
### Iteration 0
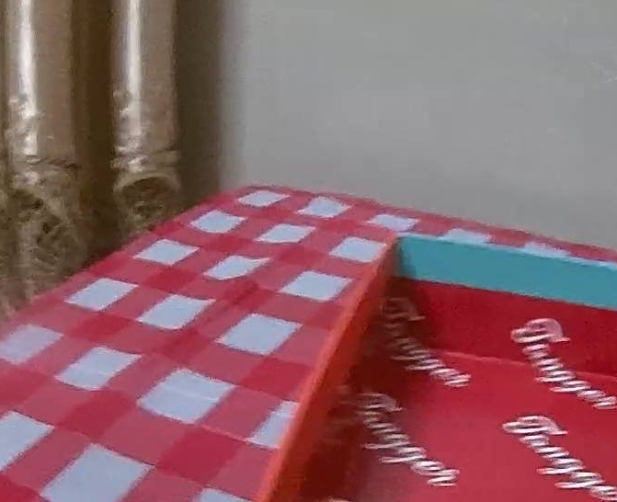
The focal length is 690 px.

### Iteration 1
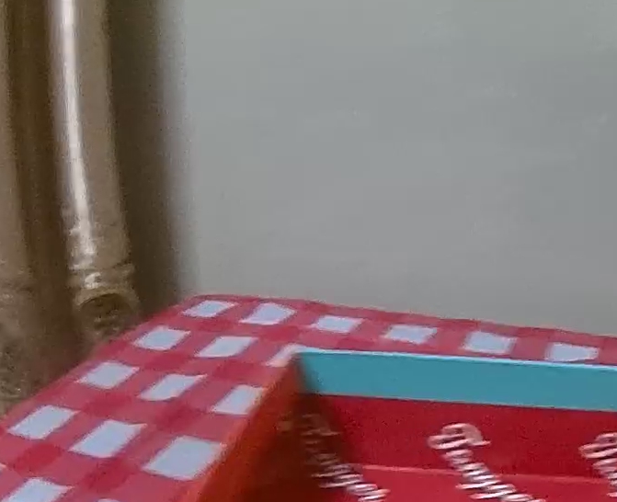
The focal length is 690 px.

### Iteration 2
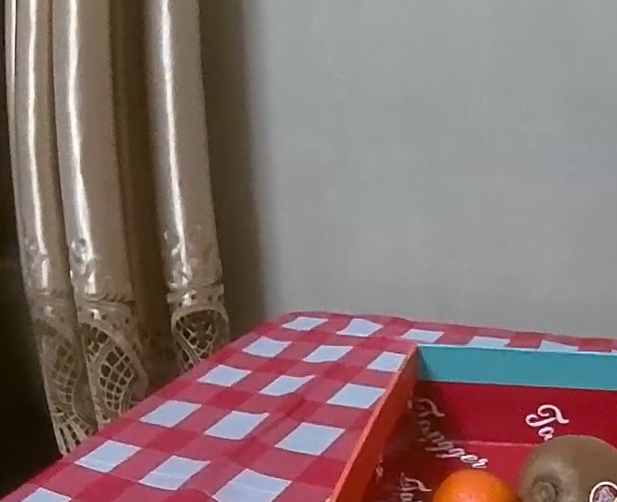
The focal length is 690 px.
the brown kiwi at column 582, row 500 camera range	23.0 centimeters
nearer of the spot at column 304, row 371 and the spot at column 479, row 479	the spot at column 479, row 479
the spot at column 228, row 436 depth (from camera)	40.1 centimeters
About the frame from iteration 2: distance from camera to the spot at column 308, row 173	66.4 centimeters
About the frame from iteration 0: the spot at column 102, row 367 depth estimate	31.0 centimeters
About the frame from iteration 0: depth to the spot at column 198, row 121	64.2 centimeters
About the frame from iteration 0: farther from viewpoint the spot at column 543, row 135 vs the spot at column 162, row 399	the spot at column 543, row 135
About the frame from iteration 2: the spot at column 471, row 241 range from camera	59.4 centimeters
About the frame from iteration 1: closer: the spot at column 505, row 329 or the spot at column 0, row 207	the spot at column 505, row 329
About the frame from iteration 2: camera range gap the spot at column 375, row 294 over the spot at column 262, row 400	20.6 centimeters
